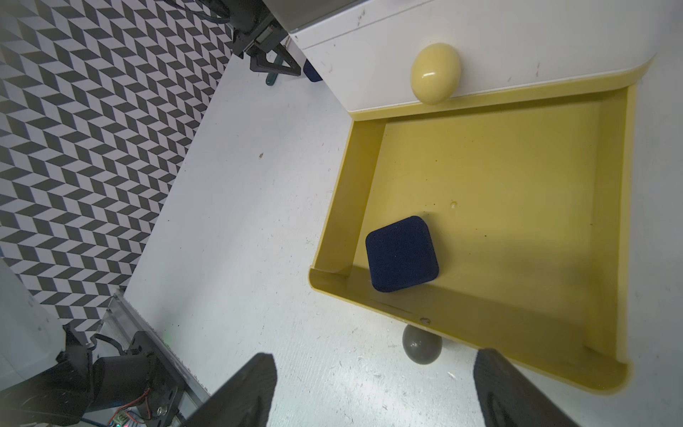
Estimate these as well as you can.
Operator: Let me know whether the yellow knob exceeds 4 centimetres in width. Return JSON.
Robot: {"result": false}
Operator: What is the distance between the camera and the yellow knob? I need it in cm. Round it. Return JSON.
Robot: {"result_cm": 13}
